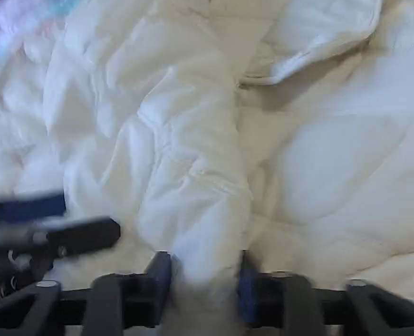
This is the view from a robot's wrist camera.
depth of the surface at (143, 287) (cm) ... 9.4
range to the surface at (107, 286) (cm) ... 8.6
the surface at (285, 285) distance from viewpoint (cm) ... 8.8
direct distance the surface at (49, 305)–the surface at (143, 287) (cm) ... 2.7
